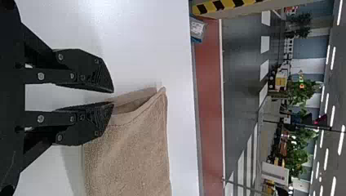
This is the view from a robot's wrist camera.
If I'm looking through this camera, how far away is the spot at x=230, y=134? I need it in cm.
361.3 cm
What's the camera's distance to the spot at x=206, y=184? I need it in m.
2.705 m
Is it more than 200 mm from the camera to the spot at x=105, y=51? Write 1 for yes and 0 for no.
1
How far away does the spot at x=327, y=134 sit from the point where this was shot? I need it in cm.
887.0 cm
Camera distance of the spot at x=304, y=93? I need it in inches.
295.4 in
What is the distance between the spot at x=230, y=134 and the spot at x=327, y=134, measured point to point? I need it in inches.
337.0 in
